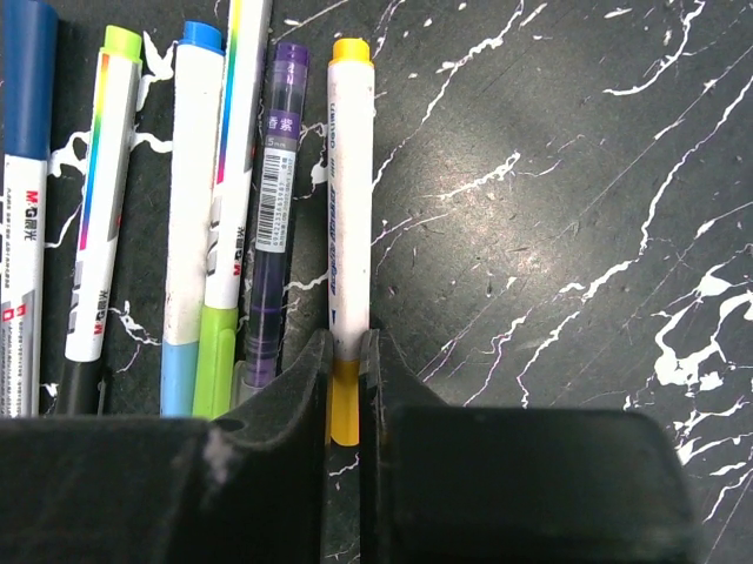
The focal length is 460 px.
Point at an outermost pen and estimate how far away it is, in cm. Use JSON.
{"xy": [351, 199], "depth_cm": 13.1}
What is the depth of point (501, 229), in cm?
14.5
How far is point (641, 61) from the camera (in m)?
0.13
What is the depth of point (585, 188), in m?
0.14
